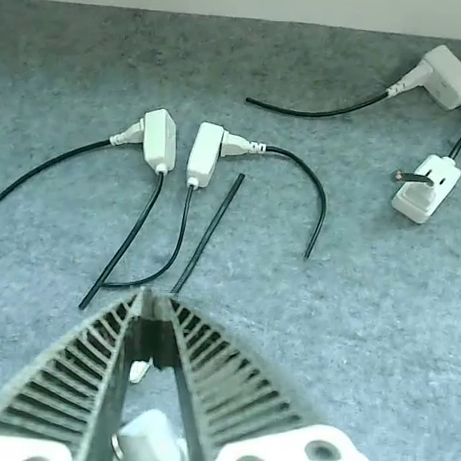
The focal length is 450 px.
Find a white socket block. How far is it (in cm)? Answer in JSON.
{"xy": [416, 200], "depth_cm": 34.3}
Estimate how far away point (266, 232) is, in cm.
36.7
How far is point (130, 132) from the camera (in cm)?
40.3
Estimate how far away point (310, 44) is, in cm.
43.3
